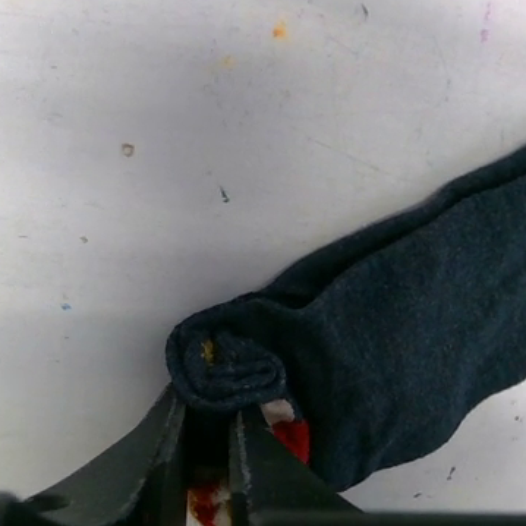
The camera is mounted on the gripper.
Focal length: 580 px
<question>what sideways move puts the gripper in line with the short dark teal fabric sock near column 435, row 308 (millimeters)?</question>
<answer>64 millimeters to the right</answer>
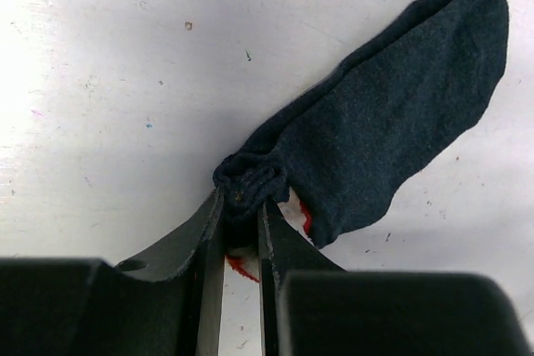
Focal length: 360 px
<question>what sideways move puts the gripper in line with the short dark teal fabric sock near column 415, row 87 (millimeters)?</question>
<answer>79 millimeters to the right</answer>
